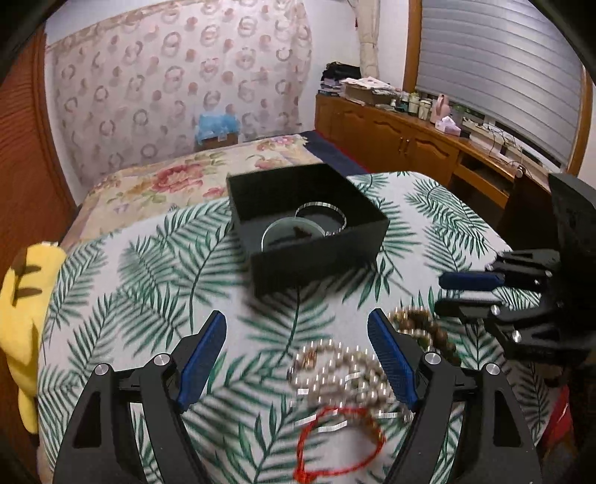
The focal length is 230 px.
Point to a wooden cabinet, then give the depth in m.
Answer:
[412, 139], 1.188 m

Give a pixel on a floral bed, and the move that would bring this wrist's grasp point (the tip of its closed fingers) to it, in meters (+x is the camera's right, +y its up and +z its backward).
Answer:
(194, 174), offset (-0.499, 0.414, -0.849)

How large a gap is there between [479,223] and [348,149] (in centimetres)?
170.6

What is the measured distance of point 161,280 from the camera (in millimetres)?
204

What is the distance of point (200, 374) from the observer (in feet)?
0.249

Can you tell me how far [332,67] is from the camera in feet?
5.192

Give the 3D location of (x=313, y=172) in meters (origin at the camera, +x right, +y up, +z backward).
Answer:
(0.020, 0.099, -0.268)

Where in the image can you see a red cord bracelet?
[335, 443]

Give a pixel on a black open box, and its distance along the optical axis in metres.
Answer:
[306,227], 0.242 metres

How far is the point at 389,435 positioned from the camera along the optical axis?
115 millimetres

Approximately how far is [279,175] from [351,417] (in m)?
0.249

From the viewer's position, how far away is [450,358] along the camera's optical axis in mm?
148

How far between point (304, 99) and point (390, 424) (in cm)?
237.1

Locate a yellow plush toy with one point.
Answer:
(22,317)

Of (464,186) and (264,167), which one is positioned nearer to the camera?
(264,167)

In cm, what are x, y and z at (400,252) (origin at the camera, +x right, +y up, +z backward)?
(11.8, 0.1, -24.5)

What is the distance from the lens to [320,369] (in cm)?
15.5

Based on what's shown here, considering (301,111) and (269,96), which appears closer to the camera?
(269,96)

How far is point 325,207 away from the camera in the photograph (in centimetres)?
27.7

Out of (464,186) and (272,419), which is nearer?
(272,419)

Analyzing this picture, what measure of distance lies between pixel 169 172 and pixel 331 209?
1072 mm

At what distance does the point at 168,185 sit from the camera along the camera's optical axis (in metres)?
0.916
